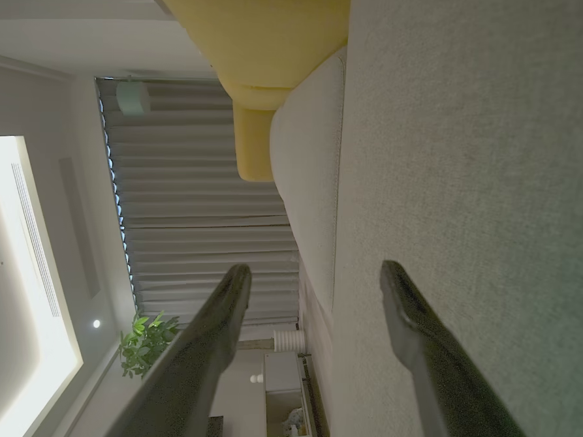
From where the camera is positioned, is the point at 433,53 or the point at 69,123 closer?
the point at 433,53

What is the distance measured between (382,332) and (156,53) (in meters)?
2.551

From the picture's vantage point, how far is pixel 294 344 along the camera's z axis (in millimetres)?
3350

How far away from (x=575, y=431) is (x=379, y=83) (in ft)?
0.766

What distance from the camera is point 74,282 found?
3195 millimetres

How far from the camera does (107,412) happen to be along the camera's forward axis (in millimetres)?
2876

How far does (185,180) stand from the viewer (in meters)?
3.618

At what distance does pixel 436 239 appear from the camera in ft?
0.547

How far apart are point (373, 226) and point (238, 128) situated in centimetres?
265.1

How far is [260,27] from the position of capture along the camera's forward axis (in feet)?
2.083

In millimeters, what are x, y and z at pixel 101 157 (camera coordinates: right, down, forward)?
(-1937, -617, 3458)

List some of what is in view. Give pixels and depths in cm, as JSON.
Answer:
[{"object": "potted plant", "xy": [144, 341], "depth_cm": 322.7}]

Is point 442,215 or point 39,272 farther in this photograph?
point 39,272

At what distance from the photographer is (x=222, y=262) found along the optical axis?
12.687ft

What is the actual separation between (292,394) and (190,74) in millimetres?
2959

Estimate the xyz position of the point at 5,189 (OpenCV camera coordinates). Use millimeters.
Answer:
(-2163, -218, 2533)

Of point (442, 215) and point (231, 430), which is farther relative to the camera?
point (231, 430)

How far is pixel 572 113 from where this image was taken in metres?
0.098
